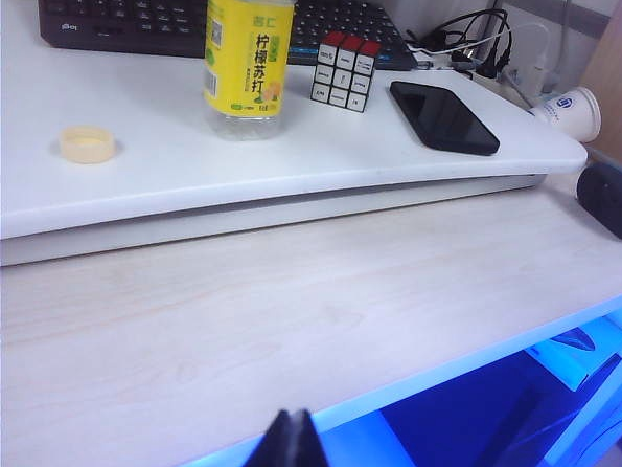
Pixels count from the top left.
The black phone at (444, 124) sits 440 millimetres from the gripper's fingertips.
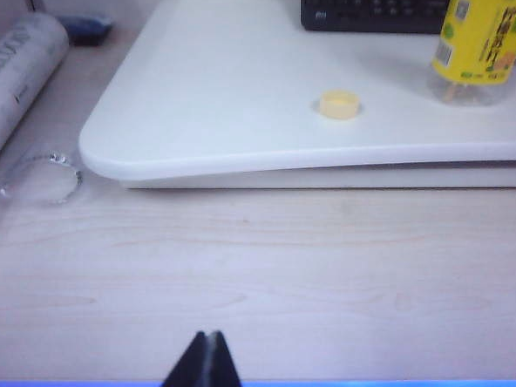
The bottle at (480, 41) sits 337 millimetres from the gripper's fingertips.
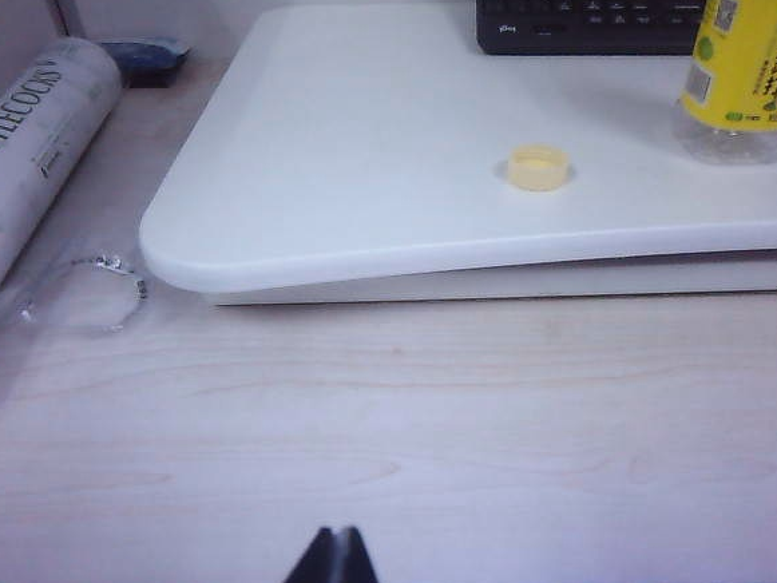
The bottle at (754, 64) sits 337 millimetres from the gripper's fingertips.
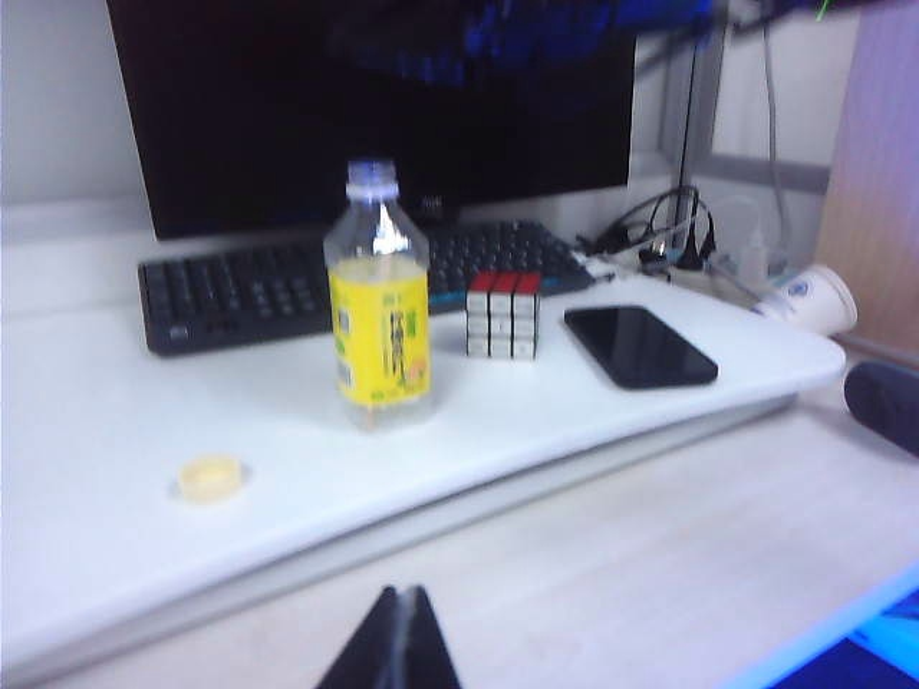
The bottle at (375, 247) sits 314 millimetres from the gripper's fingertips.
